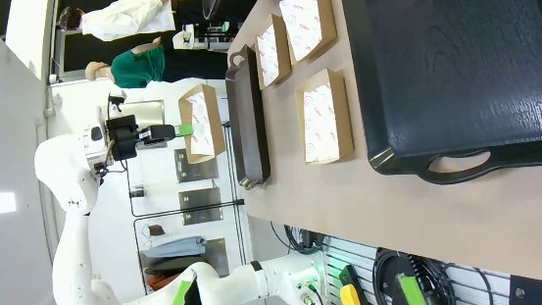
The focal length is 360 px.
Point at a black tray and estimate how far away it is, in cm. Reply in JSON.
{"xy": [247, 126], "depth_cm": 98.4}
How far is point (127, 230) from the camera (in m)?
3.760
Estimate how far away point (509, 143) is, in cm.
28.4
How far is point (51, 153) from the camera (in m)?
0.617
